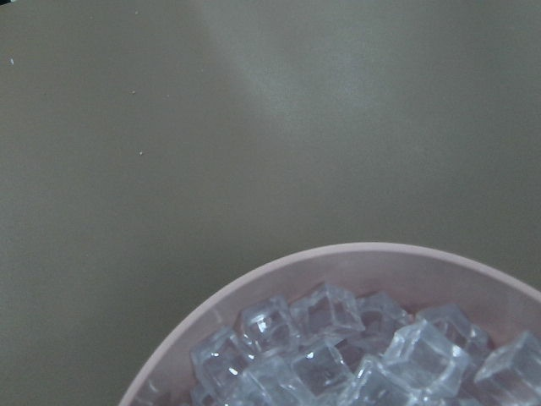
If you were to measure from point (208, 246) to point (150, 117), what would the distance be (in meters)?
0.12

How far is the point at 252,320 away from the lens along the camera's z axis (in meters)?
0.17

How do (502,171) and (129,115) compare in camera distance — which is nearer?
(502,171)

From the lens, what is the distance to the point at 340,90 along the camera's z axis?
306mm

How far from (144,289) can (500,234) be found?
23.4 cm

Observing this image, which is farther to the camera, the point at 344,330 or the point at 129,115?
the point at 129,115

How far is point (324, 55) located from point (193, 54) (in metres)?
0.11

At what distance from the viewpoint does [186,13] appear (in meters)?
0.35

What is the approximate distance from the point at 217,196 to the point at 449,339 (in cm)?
17.1

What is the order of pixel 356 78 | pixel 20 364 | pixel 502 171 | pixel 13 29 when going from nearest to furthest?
pixel 20 364
pixel 502 171
pixel 356 78
pixel 13 29

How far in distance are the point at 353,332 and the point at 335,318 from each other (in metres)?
0.01

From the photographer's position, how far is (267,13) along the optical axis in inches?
13.44

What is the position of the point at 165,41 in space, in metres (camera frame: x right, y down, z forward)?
(-0.091, -0.141, 0.337)

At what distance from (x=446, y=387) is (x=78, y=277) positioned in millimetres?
228

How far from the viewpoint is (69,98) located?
0.32m

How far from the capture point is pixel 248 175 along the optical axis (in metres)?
0.28

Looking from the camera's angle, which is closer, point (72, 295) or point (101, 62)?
point (72, 295)

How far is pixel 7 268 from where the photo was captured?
26.9cm

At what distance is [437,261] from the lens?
0.17 metres

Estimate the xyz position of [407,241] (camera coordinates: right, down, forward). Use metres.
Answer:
(0.089, 0.024, 0.258)

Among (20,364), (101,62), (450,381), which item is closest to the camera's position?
(450,381)

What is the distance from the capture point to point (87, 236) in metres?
0.27

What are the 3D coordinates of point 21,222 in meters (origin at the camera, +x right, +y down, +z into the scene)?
(-0.179, 0.013, 0.281)
